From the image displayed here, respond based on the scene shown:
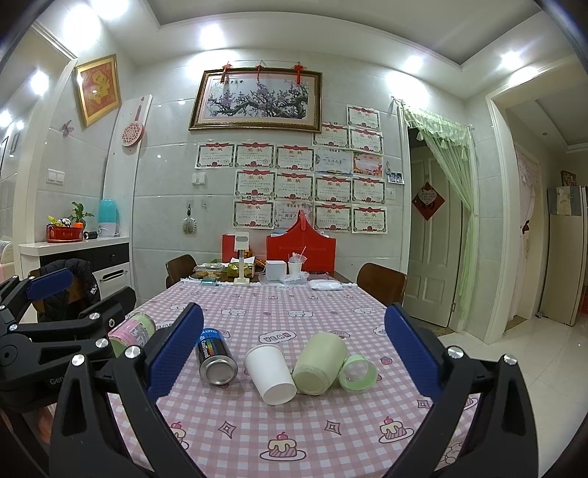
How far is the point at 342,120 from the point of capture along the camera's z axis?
59.41 inches

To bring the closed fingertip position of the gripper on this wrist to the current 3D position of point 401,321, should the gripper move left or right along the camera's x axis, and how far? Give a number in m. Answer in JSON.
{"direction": "right", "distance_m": 0.050}

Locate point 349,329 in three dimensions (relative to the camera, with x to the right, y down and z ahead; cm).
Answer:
(15.2, 24.0, 56.8)

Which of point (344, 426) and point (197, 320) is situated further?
point (344, 426)

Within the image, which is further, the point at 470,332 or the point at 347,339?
the point at 470,332

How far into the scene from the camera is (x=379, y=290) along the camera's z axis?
3.366ft

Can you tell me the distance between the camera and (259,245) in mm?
1513

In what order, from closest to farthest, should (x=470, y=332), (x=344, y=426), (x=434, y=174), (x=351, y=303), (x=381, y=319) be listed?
1. (x=344, y=426)
2. (x=381, y=319)
3. (x=351, y=303)
4. (x=470, y=332)
5. (x=434, y=174)

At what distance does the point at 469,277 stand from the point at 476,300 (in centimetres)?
27.3

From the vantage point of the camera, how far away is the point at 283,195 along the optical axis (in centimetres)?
150.8

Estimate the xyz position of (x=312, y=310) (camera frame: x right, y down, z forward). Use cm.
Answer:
(6.3, 22.7, 70.8)

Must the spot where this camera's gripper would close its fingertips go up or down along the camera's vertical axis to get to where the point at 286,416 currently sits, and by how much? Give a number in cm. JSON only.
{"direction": "down", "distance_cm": 21.8}

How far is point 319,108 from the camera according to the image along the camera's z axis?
1.467 meters

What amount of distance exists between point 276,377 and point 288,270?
2.979 ft

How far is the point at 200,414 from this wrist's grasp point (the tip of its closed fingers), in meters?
0.274

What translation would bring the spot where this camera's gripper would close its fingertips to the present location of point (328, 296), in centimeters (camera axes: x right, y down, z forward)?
(13.8, 18.4, 73.8)

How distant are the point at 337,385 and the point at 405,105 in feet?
6.680

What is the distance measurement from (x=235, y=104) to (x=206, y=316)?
4.837ft

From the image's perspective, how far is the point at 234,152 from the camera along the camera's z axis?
4.785 feet

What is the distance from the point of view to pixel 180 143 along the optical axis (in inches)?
55.63

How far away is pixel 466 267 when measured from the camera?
1.708 m

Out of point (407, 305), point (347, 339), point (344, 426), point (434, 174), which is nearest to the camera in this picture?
point (344, 426)

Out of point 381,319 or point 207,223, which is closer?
point 381,319

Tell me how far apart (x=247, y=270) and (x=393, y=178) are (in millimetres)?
1256

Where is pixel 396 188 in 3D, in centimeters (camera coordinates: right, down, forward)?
(79.0, -39.9, 157.8)

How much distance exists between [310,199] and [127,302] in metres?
1.459

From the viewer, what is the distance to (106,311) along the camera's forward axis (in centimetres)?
9.7
